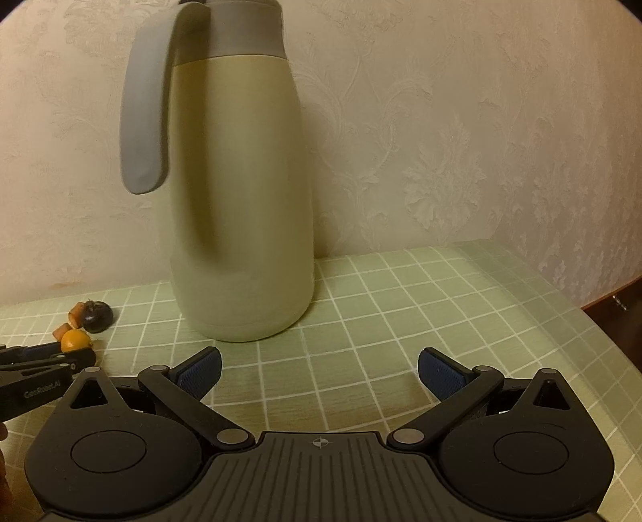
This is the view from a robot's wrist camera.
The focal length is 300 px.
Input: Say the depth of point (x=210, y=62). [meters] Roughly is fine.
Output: About 0.14m from the camera.
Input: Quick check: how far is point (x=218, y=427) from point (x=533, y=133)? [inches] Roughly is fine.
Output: roughly 20in
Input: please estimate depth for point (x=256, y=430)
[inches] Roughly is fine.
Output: The camera is 7in from point (x=256, y=430).
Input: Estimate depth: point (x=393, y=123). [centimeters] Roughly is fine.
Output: 31cm or so.
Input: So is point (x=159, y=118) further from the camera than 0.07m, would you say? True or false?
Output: True.
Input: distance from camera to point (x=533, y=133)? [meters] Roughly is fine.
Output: Roughly 0.34m from the viewpoint.
